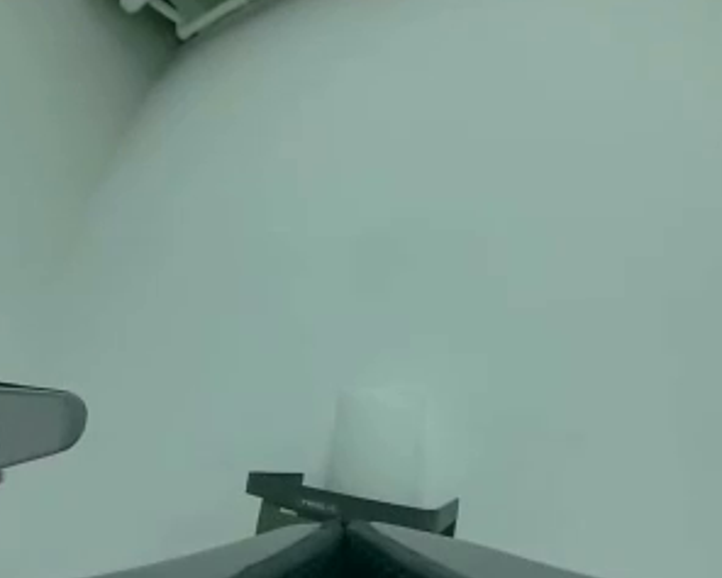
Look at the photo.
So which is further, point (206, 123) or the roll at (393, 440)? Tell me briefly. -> Of point (206, 123) and the roll at (393, 440), the one sitting further away is point (206, 123).
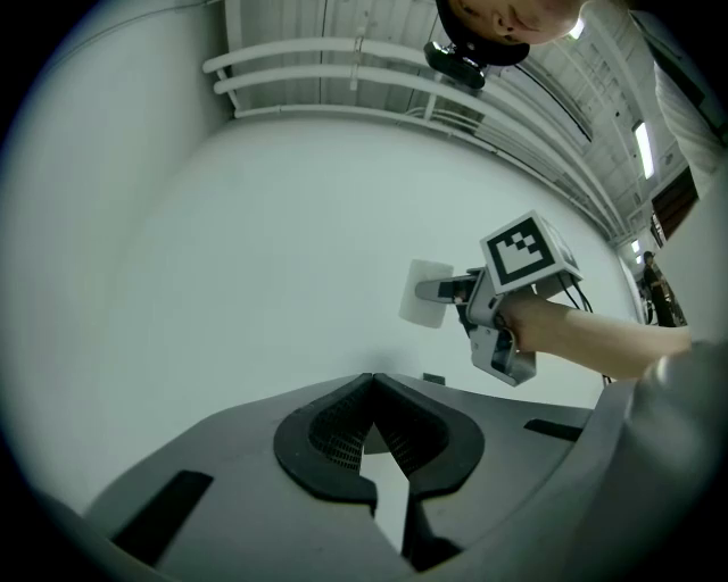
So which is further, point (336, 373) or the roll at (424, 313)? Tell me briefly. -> Of point (336, 373) and the roll at (424, 313), the one sitting further away is point (336, 373).
